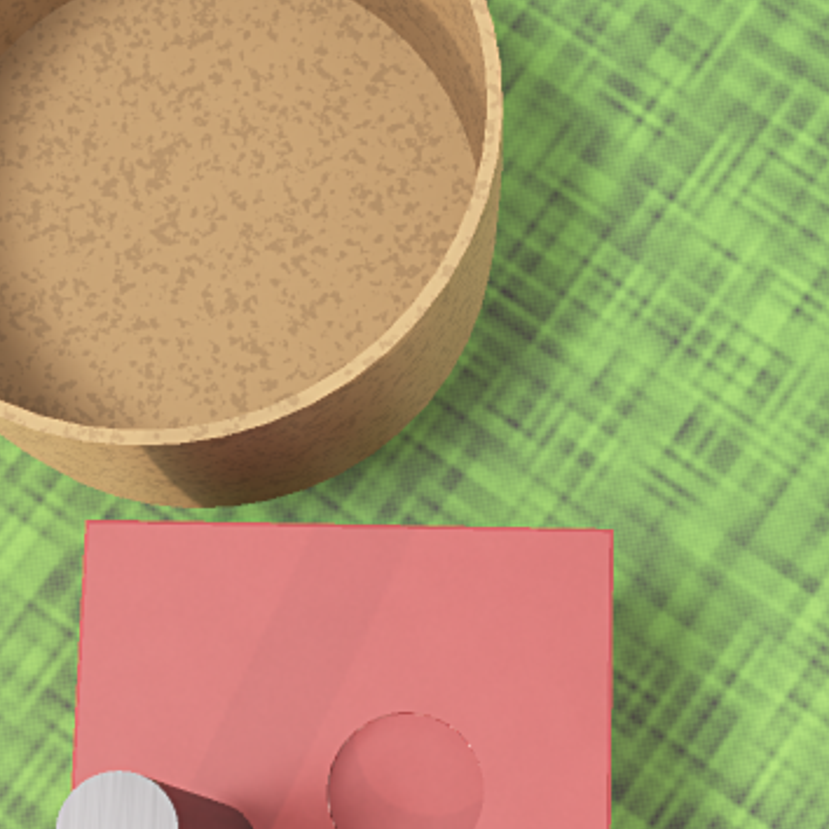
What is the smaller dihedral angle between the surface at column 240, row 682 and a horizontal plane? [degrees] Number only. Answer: 0
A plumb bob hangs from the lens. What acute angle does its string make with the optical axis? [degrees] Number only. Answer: 13
